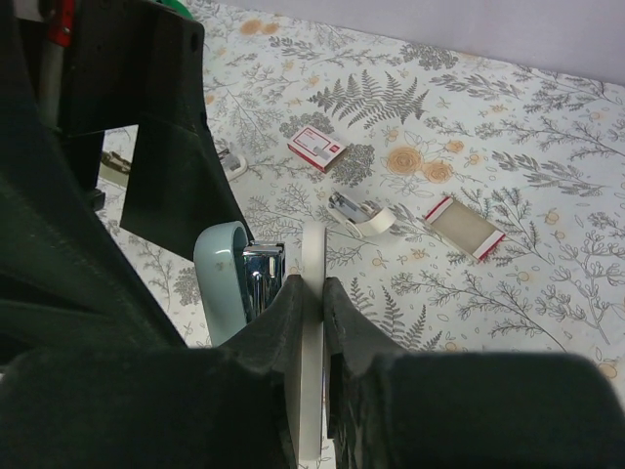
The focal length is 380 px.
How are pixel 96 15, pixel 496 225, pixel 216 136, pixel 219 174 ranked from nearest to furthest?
pixel 96 15 → pixel 219 174 → pixel 496 225 → pixel 216 136

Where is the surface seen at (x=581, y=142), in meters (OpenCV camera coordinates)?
(0.274, -0.100, 0.389)

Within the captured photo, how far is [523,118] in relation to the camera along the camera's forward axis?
420mm

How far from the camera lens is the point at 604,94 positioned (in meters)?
0.407

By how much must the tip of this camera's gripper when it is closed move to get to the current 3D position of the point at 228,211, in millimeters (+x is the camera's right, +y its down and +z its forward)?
(-38, -31, 20)

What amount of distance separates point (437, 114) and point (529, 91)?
0.341ft

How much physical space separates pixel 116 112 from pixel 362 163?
0.330m

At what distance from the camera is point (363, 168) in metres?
0.445

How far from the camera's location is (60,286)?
0.104 metres

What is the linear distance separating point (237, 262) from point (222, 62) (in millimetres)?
558

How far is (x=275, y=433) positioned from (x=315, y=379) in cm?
8.0

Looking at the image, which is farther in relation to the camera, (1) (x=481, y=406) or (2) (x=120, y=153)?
(2) (x=120, y=153)

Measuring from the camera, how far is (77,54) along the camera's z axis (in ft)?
0.398

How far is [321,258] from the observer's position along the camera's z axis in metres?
0.144

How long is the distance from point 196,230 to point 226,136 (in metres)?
0.386

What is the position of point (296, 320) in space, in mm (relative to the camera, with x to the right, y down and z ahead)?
(-6, 24, 113)

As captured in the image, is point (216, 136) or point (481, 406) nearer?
point (481, 406)

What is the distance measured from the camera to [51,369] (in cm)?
3.3

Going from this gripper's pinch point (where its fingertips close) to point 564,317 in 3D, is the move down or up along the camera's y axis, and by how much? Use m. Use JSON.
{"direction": "down", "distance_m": 0.048}

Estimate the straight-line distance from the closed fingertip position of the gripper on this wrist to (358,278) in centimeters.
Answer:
24.2

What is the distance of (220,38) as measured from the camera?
2.098ft

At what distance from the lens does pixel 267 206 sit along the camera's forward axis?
1.496 feet

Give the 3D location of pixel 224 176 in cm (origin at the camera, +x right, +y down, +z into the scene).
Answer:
(-4.2, -2.8, 17.4)

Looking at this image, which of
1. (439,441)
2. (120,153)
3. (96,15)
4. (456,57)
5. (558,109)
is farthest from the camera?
(120,153)

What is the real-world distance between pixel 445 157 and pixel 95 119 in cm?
36.5

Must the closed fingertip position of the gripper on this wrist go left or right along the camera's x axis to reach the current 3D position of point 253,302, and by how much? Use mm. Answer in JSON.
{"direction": "left", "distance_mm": 24}

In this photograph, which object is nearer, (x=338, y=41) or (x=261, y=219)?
(x=261, y=219)
